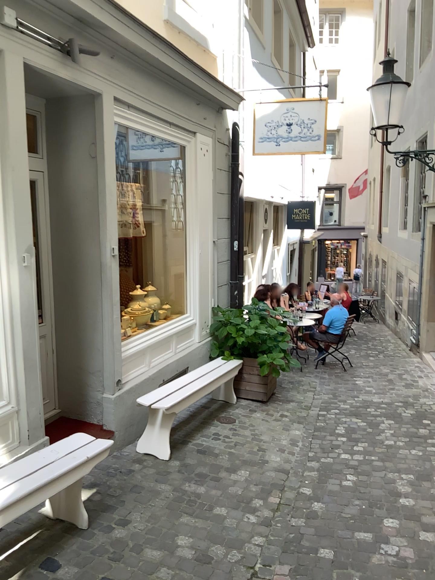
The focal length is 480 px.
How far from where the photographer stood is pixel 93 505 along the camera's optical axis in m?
2.99

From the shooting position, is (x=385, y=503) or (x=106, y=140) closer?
(x=385, y=503)

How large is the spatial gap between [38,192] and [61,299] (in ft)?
2.80

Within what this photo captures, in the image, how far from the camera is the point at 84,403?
3910mm

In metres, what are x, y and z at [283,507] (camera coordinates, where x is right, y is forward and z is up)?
(0.42, 3.15, -1.43)

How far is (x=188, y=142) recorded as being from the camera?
4.97m

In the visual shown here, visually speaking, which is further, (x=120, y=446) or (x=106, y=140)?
(x=120, y=446)

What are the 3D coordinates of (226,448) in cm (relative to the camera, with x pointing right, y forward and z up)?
(7, 407, -135)

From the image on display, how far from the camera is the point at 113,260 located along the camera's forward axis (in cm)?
374

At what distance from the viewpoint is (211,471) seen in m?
3.62

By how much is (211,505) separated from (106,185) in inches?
92.3

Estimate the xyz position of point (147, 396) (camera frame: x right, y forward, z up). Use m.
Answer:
(-0.56, 3.84, -0.86)

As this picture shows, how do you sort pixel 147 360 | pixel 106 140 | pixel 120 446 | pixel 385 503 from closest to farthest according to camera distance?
pixel 385 503 → pixel 106 140 → pixel 120 446 → pixel 147 360

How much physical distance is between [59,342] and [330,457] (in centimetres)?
242

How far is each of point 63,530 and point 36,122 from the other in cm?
281

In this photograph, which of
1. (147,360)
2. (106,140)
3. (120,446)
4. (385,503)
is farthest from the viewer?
(147,360)

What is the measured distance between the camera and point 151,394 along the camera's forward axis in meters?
3.89

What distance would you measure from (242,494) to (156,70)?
11.5ft

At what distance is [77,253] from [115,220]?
0.80 metres

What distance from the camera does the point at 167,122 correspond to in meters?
4.48

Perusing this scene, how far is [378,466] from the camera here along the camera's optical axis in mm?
3811

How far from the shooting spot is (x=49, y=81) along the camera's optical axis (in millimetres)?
3320
